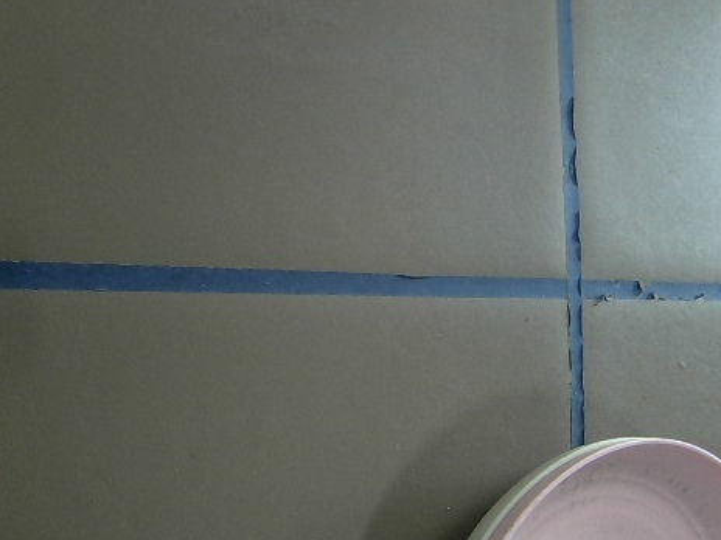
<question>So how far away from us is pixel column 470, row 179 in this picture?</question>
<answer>About 0.350 meters.</answer>
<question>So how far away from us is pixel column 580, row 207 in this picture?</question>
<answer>About 0.385 meters.</answer>
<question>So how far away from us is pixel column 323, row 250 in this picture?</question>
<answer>About 0.308 meters.</answer>
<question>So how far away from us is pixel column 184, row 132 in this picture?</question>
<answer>About 0.282 meters.</answer>
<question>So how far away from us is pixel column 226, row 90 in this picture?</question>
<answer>About 0.293 meters.</answer>
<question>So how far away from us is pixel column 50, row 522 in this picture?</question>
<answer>About 0.246 meters.</answer>
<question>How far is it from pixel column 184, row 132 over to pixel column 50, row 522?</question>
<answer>0.153 meters or so.</answer>
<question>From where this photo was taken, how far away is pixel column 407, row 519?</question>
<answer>That's 0.318 meters.</answer>
